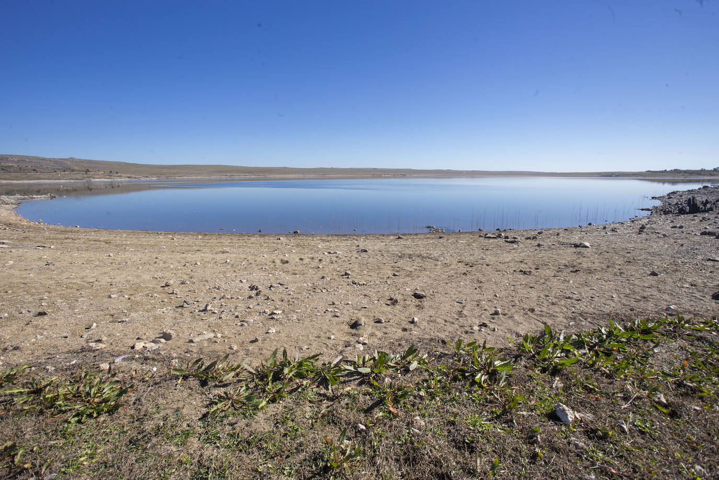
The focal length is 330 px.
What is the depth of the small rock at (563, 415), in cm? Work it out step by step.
Edge pixels: (555, 404), (573, 422)
Real size ≈ 19.6 cm
Apparent size = sqrt((573 - 555)^2 + (422 - 404)^2) = 25 px
Distance from the camera = focal length * real size / apparent size = 330 * 19.6 / 25 = 258.7 cm
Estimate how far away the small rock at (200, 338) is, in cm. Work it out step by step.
Edge pixels: (189, 341), (214, 334)
Real size ≈ 33.2 cm
Apparent size = sqrt((214 - 189)^2 + (341 - 334)^2) = 26 px
Distance from the camera = focal length * real size / apparent size = 330 * 33.2 / 26 = 421.4 cm
